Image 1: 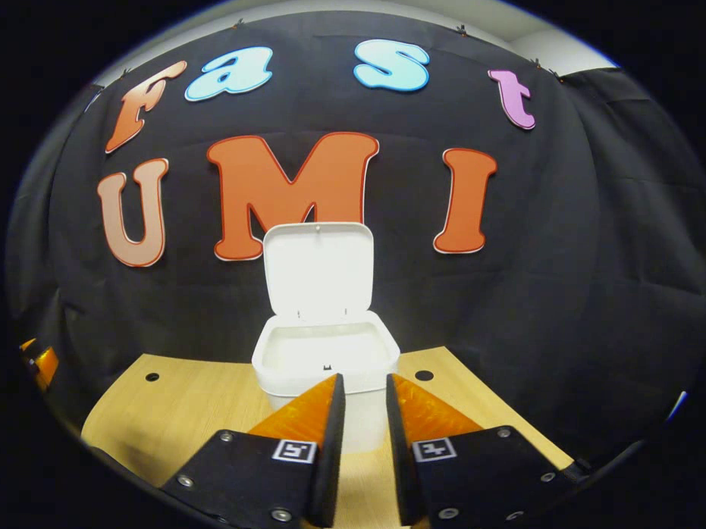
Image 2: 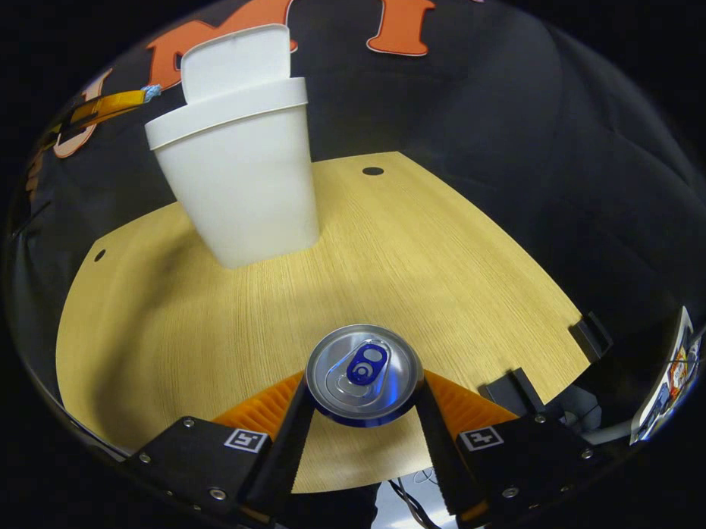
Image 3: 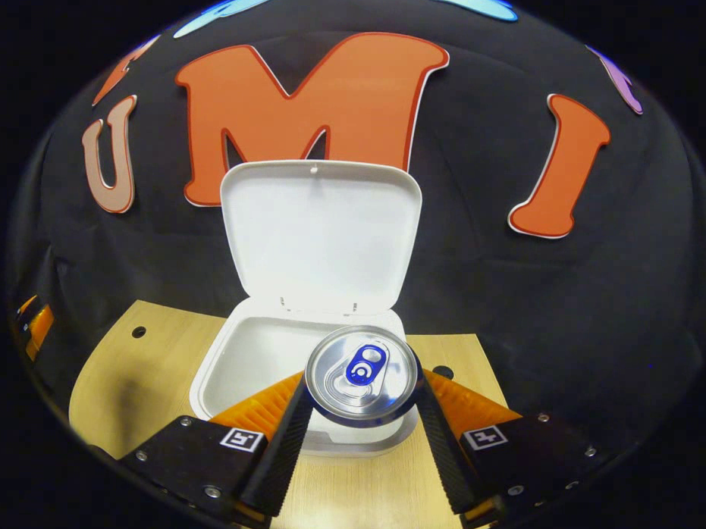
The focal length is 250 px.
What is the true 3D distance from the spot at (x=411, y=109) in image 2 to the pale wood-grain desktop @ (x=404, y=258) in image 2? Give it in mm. 498 millimetres
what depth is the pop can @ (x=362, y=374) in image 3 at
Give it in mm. 115 millimetres
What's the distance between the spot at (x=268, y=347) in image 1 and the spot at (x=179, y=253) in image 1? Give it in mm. 342 millimetres
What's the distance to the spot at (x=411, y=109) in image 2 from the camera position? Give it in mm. 510 millimetres
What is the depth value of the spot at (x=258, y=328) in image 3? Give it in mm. 277 millimetres
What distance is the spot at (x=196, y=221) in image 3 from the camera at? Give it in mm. 342 millimetres
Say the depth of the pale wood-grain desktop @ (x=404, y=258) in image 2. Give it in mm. 333 millimetres
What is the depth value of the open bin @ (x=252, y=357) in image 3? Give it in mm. 274 millimetres
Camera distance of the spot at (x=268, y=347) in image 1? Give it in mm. 323 millimetres
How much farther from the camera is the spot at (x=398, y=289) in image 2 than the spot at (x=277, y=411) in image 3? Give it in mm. 202 millimetres
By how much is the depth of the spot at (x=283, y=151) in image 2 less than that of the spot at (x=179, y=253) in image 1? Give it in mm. 217 millimetres
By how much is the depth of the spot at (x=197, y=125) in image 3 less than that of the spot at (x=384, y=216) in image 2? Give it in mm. 189 millimetres
